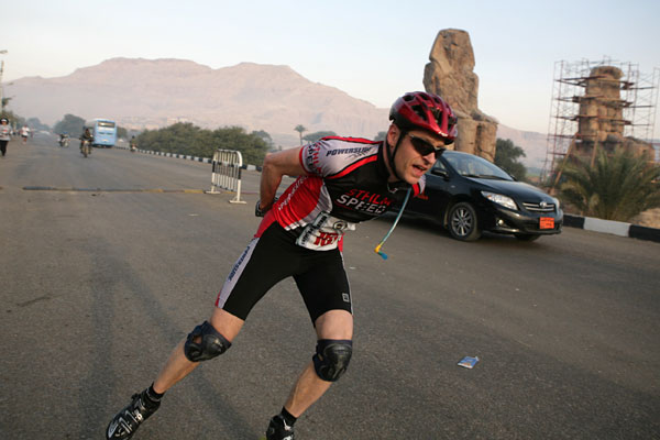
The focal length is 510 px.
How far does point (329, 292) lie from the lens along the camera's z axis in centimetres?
265

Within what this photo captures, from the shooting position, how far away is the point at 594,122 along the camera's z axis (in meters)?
56.6

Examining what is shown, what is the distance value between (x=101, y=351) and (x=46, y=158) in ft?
87.8

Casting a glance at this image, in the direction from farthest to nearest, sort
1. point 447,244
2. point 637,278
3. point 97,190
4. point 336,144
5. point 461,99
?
point 461,99 > point 97,190 > point 447,244 > point 637,278 > point 336,144

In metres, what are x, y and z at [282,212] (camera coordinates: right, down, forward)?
(-0.26, -0.04, 2.76)

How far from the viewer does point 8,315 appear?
14.0 feet

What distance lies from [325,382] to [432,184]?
8140mm

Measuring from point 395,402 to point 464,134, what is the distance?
125ft

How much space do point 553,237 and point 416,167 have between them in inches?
370

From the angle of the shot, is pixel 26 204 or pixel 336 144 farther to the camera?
pixel 26 204

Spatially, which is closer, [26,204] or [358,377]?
[358,377]

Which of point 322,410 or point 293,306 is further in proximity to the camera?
point 293,306

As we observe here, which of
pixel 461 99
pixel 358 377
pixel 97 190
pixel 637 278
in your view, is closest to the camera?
pixel 358 377

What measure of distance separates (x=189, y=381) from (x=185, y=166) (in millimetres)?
28462

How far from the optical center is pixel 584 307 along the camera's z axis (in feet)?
18.6

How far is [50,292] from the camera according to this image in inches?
195

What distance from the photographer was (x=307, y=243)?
2695 mm

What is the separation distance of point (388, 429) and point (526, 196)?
7.27 m

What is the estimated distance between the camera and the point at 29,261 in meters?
6.05

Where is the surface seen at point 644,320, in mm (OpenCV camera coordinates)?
(3282, 1052, 5309)

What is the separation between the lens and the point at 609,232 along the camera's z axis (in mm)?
12445

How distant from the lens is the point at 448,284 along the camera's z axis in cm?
628

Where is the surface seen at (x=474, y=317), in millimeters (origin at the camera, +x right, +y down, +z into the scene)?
(1431, 963, 5023)
